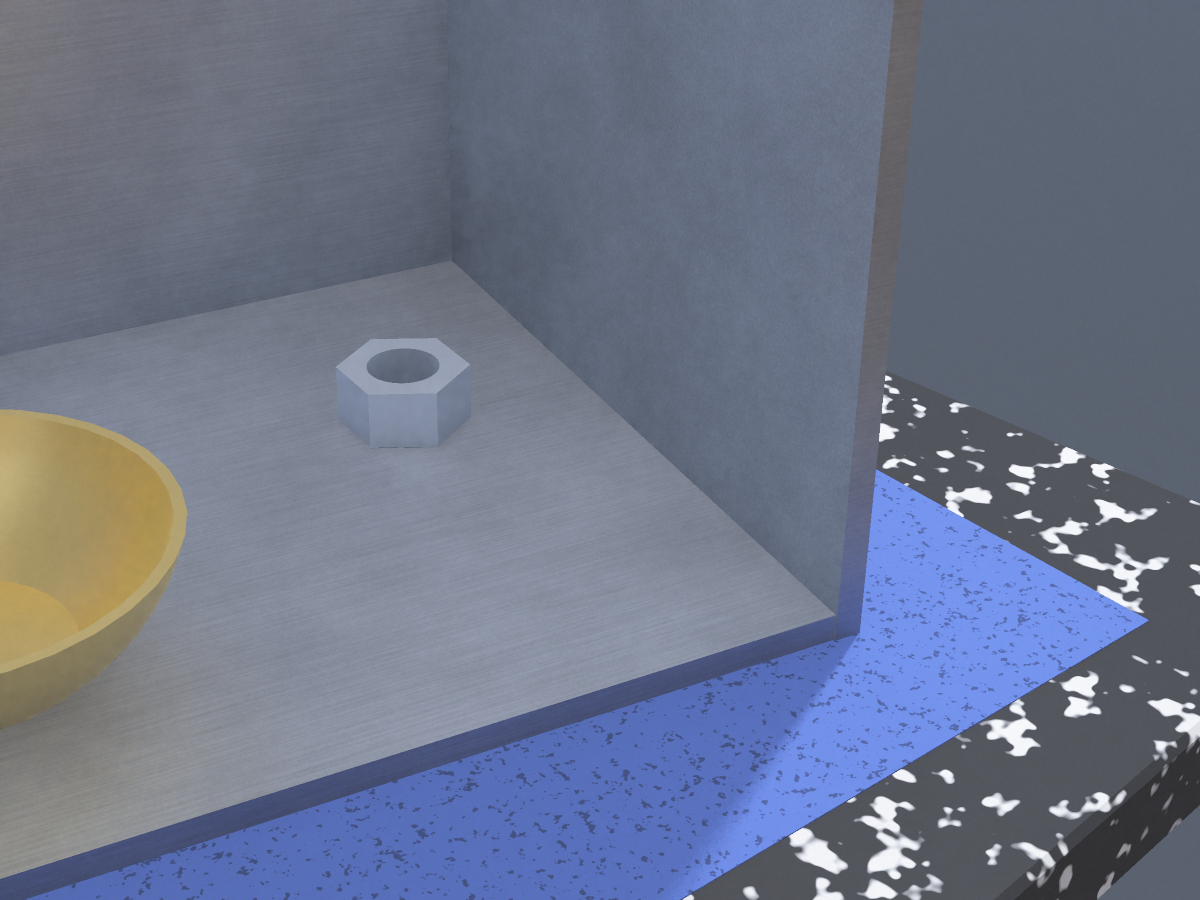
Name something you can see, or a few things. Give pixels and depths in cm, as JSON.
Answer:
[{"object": "nut", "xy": [403, 392], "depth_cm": 56.2}]

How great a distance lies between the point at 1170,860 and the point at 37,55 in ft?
4.845

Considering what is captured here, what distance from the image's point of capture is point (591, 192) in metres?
0.571

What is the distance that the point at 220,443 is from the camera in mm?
570

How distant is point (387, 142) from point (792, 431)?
199mm

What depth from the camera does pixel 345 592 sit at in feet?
1.673

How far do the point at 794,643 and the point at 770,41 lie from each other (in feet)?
0.469

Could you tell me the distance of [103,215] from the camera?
0.606 meters

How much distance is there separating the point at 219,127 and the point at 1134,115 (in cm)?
291.6

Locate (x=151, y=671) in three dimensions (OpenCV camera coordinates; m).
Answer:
(-0.104, 0.051, 0.481)

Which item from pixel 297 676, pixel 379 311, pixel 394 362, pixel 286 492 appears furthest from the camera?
pixel 379 311

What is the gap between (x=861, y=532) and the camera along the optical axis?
0.495 meters

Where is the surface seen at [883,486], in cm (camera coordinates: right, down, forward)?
(7.8, 1.0, 57.1)

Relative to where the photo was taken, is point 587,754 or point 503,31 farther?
point 503,31

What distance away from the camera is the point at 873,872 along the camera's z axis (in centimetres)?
43.8

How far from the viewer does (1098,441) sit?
2.436m

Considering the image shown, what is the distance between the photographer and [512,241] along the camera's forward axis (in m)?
0.626

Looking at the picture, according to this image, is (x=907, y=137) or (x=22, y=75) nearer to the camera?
(x=907, y=137)
